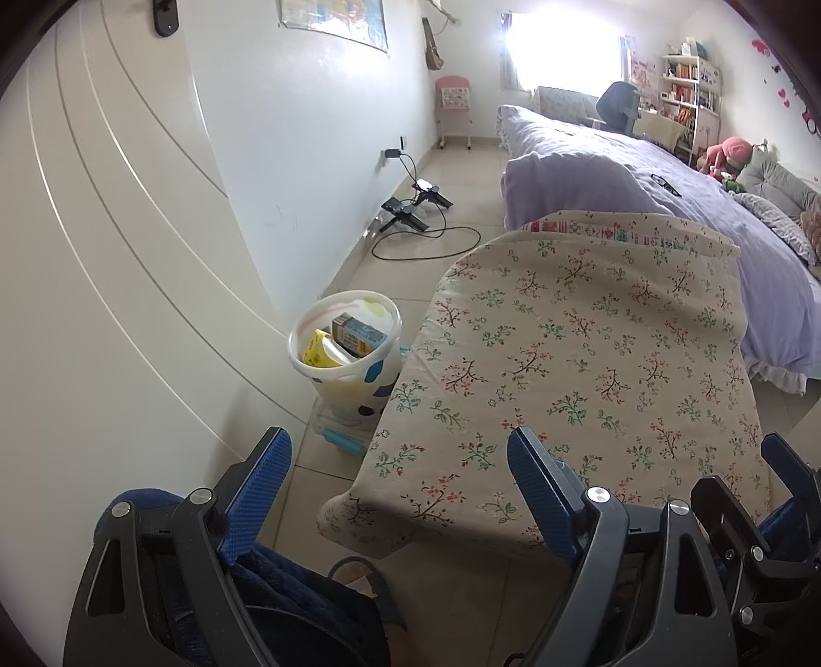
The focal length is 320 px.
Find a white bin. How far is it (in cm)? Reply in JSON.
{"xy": [357, 390], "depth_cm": 48.3}
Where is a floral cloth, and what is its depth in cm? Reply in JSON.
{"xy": [597, 332], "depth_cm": 42.3}
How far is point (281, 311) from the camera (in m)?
0.775
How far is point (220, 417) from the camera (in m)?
0.430
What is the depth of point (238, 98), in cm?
46.0
